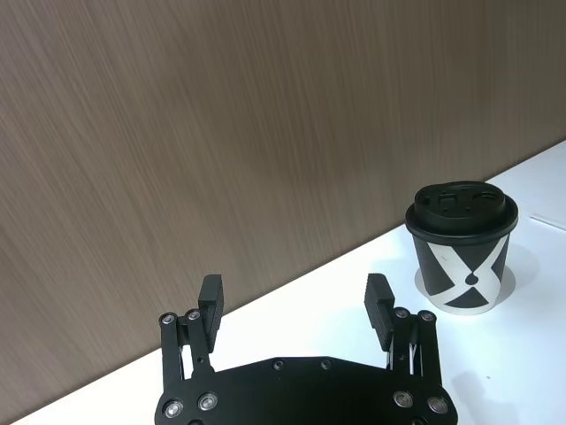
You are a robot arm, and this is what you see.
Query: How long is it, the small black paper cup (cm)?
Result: 12.2
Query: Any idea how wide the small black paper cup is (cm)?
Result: 8.2
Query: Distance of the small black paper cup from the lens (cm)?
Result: 28.1
